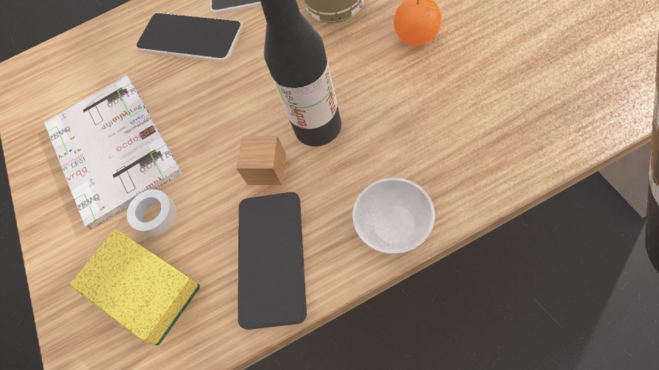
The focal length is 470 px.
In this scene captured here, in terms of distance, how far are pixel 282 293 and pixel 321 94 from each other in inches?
8.34

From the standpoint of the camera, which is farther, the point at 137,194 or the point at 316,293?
the point at 137,194

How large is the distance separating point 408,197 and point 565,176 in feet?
0.560

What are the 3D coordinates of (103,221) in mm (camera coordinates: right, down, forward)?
(-274, 44, 567)

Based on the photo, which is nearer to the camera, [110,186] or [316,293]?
[316,293]

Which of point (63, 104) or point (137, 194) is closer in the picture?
point (137, 194)

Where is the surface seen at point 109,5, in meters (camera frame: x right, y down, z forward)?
(-0.795, -0.651, 1.696)

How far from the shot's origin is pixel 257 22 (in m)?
0.677

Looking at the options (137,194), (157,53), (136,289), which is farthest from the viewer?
(157,53)

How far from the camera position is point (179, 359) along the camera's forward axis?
48.2cm

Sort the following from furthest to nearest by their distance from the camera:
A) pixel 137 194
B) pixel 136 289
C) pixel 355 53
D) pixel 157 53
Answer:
1. pixel 157 53
2. pixel 355 53
3. pixel 137 194
4. pixel 136 289

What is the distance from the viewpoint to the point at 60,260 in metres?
0.554

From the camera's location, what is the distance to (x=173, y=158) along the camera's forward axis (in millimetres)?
580

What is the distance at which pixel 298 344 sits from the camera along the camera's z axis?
42.22 inches

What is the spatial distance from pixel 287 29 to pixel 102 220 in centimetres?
33.5

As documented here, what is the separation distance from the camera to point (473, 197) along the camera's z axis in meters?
0.510

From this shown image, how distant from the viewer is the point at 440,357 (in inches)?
39.99

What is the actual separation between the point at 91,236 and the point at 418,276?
74.7cm

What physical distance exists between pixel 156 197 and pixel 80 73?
10.89 inches

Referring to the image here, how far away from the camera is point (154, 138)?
0.598 m

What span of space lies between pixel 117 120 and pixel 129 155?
0.207 feet

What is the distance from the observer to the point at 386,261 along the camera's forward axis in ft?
1.620

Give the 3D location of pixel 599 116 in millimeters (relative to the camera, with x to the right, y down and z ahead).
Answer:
(306, -78, 530)
